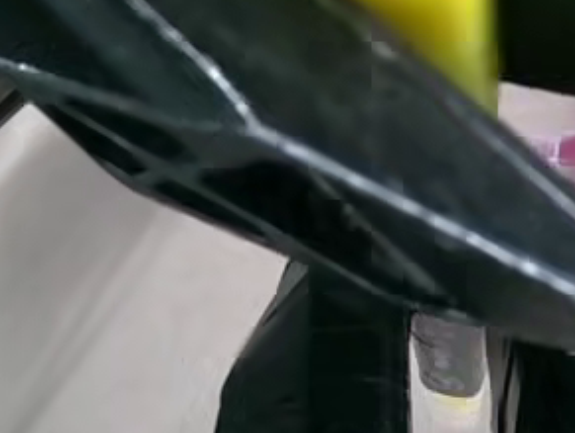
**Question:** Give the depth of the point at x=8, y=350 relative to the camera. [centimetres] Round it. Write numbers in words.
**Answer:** thirty centimetres

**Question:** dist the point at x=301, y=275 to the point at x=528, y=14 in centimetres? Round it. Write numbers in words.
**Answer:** three centimetres

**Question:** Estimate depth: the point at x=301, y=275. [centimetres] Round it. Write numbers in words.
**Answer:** eight centimetres

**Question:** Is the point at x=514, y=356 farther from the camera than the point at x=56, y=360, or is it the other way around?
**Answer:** the point at x=56, y=360

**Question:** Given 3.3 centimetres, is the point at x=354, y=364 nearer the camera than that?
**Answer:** no

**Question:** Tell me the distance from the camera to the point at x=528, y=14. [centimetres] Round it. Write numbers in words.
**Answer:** six centimetres

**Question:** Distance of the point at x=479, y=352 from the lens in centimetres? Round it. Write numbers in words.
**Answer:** eight centimetres

